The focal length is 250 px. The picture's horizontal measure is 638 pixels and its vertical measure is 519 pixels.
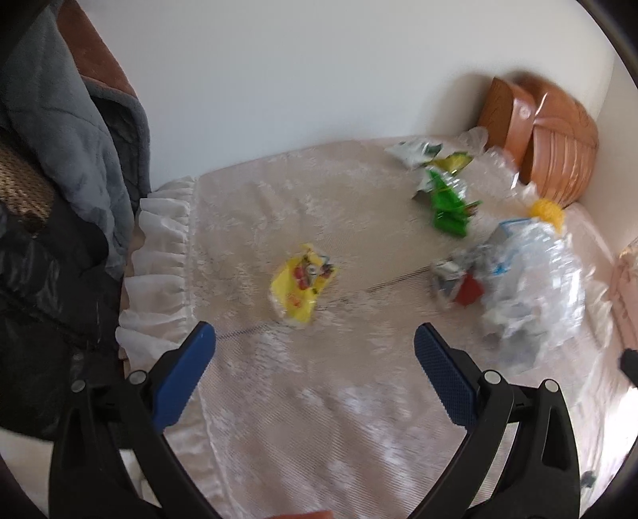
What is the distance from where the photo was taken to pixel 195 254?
0.278 meters

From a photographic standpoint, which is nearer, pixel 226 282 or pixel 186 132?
pixel 226 282

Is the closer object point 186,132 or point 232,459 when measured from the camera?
point 232,459

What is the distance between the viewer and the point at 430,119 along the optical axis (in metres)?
0.429

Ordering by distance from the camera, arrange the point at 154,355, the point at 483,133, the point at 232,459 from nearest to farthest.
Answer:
the point at 232,459
the point at 154,355
the point at 483,133

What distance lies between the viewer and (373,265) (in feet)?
0.878

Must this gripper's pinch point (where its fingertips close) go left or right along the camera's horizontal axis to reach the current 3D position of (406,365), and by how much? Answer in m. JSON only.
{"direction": "right", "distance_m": 0.088}

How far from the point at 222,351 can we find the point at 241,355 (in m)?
0.021

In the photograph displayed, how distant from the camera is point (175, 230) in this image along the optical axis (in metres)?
0.290

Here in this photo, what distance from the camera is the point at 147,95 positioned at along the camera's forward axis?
239 mm

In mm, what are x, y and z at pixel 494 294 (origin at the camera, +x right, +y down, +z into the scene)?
(195, 37, 211)

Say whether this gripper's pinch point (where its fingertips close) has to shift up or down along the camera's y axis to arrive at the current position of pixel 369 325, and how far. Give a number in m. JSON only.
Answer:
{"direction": "down", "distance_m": 0.029}

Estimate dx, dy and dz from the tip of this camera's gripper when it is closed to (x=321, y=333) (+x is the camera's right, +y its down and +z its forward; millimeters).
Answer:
(8, 34, 96)

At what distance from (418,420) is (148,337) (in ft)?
0.888

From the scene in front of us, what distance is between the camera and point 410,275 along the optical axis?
0.854ft

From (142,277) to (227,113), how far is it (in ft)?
0.893

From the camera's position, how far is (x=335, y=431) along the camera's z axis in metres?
0.175

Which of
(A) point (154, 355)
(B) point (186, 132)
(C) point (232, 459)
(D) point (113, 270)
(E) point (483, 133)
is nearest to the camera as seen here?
(C) point (232, 459)

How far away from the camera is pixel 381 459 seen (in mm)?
157

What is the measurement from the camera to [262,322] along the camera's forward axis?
232 millimetres

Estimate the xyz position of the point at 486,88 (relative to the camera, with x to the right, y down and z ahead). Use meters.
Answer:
(0.412, -0.410, 0.366)

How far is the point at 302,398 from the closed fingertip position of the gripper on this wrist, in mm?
107

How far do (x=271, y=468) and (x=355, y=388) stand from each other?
0.354 feet

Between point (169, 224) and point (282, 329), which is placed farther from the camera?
point (169, 224)

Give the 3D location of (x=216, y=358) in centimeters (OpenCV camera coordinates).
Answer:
(-9.4, 9.4, 21.0)

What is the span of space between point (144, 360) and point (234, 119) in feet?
1.176

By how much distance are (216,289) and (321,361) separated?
0.134 m
